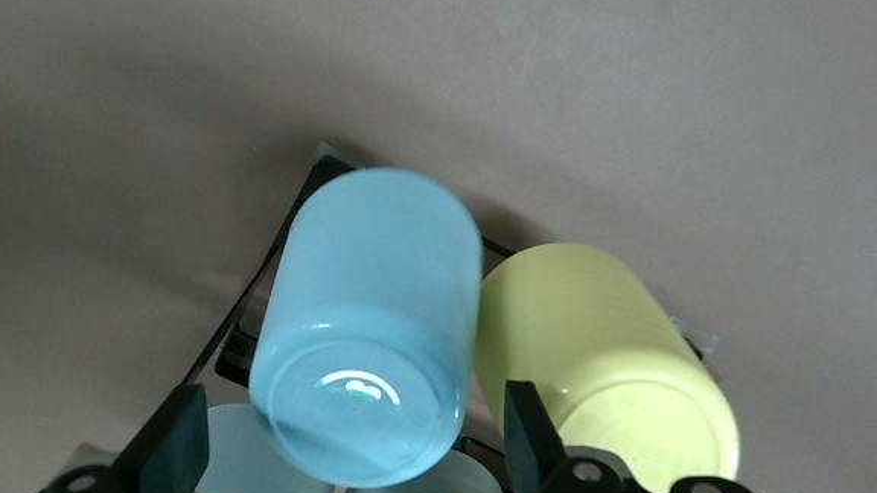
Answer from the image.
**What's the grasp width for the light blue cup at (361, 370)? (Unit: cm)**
roughly 5.9 centimetres

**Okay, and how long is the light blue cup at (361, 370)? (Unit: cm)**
roughly 9.9 centimetres

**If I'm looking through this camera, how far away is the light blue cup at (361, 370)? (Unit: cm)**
roughly 15.4 centimetres

